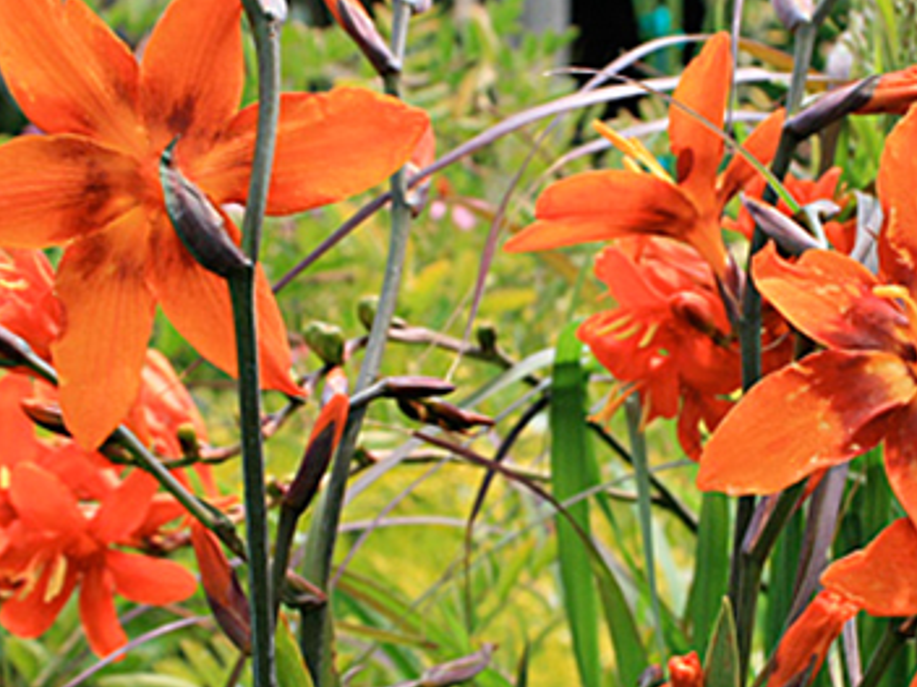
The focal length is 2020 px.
Operator: Which is nearest the camera out of the green leaf located at (x=578, y=523) and the orange flower located at (x=124, y=171)?
Robot: The orange flower is the nearer one.
Operator: I need the actual distance from the orange flower located at (x=124, y=171) to the flower petal located at (x=312, y=150), not the on-screen one.
Robot: My estimate is 3.1 centimeters.
Operator: How wide is the flower petal located at (x=312, y=150) from the gripper's point of view?
Robot: 1.8 centimeters wide.
Operator: Need the flower petal located at (x=312, y=150)'s length.
Robot: 4.0 centimeters, roughly.
